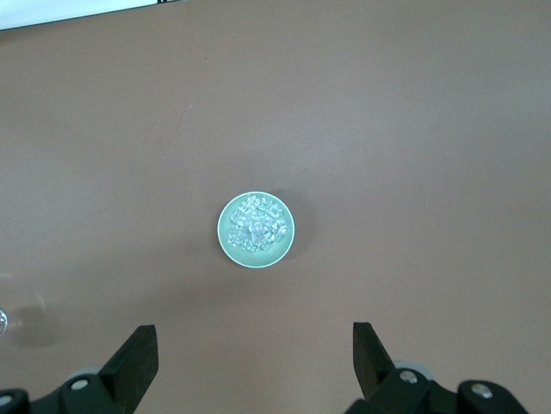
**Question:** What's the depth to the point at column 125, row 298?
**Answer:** Approximately 25.0 inches.

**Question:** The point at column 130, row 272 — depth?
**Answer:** Approximately 24.9 inches.

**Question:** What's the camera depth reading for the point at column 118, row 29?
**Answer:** Approximately 23.6 inches.

